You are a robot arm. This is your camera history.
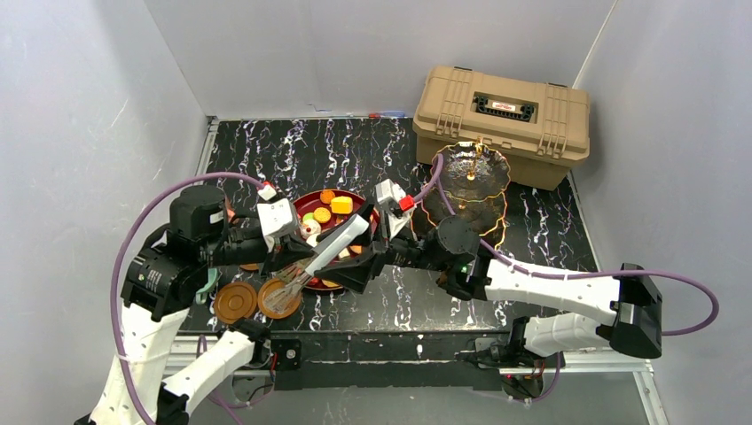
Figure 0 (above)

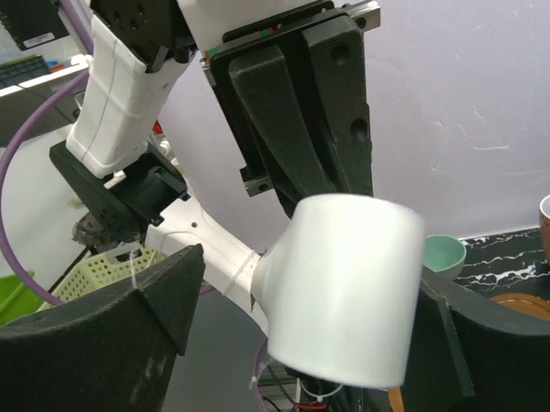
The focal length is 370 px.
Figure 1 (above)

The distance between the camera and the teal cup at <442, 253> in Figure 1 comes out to 57.9 cm.
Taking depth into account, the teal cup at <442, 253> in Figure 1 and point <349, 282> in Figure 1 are 55.6 cm apart.
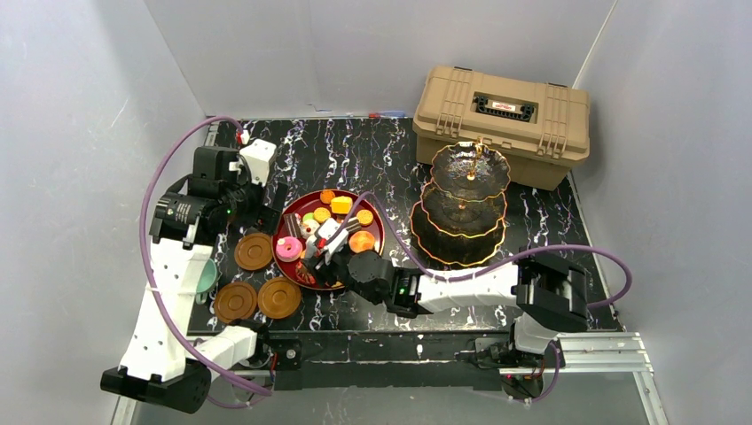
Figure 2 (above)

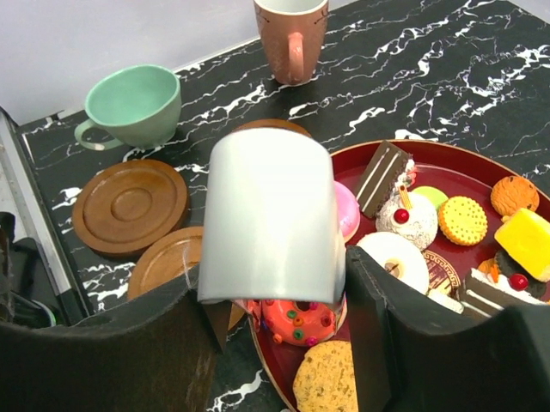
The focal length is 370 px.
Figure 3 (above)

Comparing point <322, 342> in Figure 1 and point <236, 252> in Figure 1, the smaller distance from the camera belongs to point <322, 342> in Figure 1.
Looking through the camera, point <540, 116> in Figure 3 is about 42.3 cm away.
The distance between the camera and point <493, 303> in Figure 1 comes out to 8.3 cm.
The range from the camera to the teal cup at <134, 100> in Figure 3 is 42.2 cm.
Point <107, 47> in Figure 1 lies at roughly 28.2 cm from the camera.
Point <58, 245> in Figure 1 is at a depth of 213.2 cm.
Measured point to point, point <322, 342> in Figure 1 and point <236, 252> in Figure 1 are 34.4 cm apart.
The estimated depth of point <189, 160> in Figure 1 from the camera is 70.7 cm.
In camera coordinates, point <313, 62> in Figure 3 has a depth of 44.6 cm.
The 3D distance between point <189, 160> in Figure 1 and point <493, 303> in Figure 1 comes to 66.6 cm.
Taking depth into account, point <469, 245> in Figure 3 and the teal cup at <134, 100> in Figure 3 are 37.8 cm apart.
